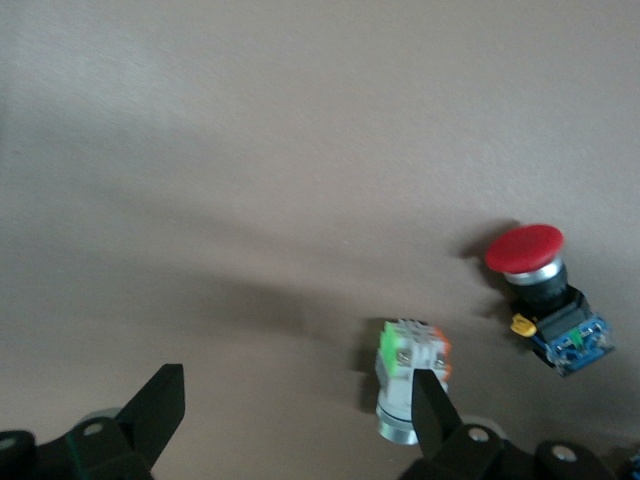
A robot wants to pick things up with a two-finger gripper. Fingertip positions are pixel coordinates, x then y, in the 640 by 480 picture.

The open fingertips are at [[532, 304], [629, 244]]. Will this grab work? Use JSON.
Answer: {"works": false, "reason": "finger_hits_object"}

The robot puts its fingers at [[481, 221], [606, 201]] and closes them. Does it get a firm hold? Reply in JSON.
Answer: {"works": false, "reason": "slips"}

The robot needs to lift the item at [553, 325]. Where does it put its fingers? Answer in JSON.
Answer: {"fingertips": [[482, 326], [578, 268]]}

